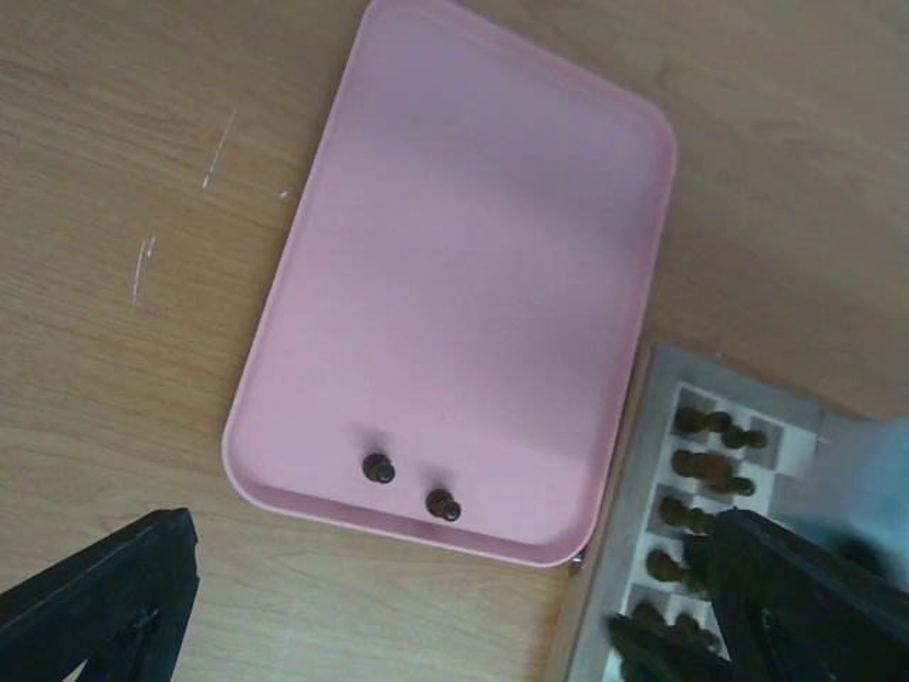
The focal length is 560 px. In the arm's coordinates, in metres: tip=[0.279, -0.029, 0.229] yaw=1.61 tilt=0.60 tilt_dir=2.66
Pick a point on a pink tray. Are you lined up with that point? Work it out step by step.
Pink tray: pixel (449, 327)
Going straight down, the gripper lands at: (324, 438)
Gap right in the picture ≈ 0.071 m
Gap up in the picture ≈ 0.063 m
Picture right, in the arm's axes = (cos(yaw), sin(yaw)) = (cos(1.61), sin(1.61)) = (-0.039, 0.999)
Picture up, in the arm's axes = (-sin(yaw), cos(yaw)) = (-0.999, -0.039)
Move = gap right · picture right + gap up · picture up = 0.071 · (-0.039, 0.999) + 0.063 · (-0.999, -0.039) = (-0.066, 0.068) m
Target = tip + move = (0.279, -0.029) + (-0.066, 0.068) = (0.213, 0.039) m
Length of the move = √((-0.066)² + 0.068²) = 0.095 m
Lined up (within 0.02 m)? 0.095 ≥ 0.02, so no
